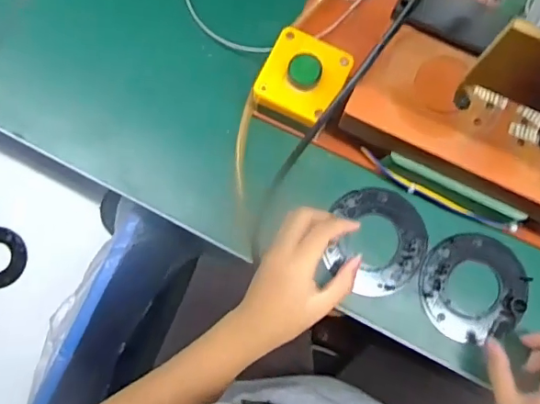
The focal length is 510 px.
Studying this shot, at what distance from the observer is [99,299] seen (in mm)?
627

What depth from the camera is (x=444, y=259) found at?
0.47m

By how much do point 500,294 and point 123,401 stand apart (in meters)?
0.34

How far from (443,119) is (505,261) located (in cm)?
15.8

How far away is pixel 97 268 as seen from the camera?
0.64m

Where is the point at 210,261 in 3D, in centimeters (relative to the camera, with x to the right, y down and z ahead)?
(-7.4, 7.4, 63.9)

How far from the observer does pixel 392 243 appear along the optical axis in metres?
0.47

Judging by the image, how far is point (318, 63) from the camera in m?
0.42

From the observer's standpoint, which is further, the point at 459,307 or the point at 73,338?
the point at 73,338

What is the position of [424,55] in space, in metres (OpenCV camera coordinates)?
(0.123, -0.116, 0.407)

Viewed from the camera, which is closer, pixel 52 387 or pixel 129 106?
pixel 129 106

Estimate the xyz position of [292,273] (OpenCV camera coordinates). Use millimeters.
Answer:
(17, 55, 399)

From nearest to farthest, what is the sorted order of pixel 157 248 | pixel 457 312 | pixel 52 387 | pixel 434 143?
pixel 434 143, pixel 457 312, pixel 52 387, pixel 157 248

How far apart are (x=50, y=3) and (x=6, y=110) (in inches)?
4.56

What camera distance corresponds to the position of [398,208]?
0.48m

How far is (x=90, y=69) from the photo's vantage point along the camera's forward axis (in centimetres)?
50.6

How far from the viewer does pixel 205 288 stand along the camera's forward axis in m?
0.64

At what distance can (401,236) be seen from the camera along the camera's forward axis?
18.68 inches

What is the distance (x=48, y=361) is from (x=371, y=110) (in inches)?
19.28

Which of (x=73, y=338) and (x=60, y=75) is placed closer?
(x=60, y=75)

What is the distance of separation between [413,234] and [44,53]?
0.40 meters

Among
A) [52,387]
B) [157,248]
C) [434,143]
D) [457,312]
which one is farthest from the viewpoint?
[157,248]

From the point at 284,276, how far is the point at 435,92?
0.618 ft
